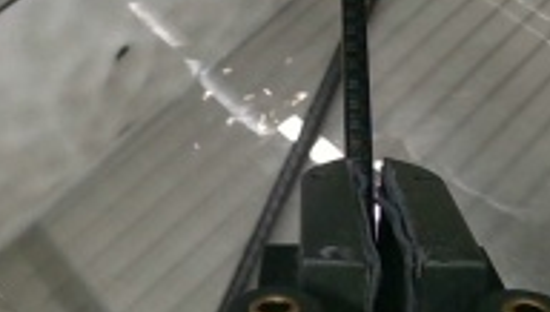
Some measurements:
Along the viewing direction, how far away is the spot at pixel (156,50)? In centimetres, please. A rough figure will do. Say it as you would aloud. twenty centimetres
The spot at pixel (485,41) is how far from the camera? In centimetres, please. A rough figure will do. Say it as you would aloud. twenty-one centimetres
Distance of the spot at pixel (539,256) from the lens? In centimetres, please. A rough figure will do. Say it as you would aloud. eighteen centimetres
Tell me the distance from the viewpoint to the spot at pixel (150,299). In centimetres, please. A rough figure will do. Say it as you would aloud. nineteen centimetres
